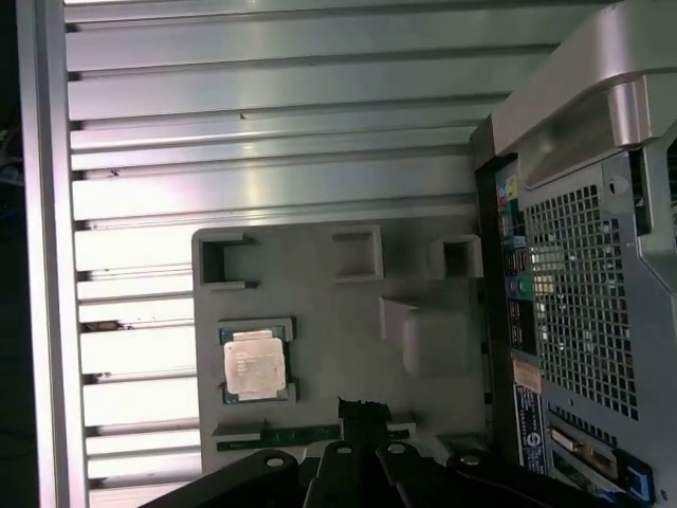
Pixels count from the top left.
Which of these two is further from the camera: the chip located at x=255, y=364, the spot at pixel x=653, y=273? the chip located at x=255, y=364
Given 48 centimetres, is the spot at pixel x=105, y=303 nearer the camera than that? yes
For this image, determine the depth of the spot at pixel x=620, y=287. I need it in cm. ~19.1 centimetres
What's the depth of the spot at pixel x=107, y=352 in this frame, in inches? ~12.6 inches
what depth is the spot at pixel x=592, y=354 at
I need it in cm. ~21.4 centimetres
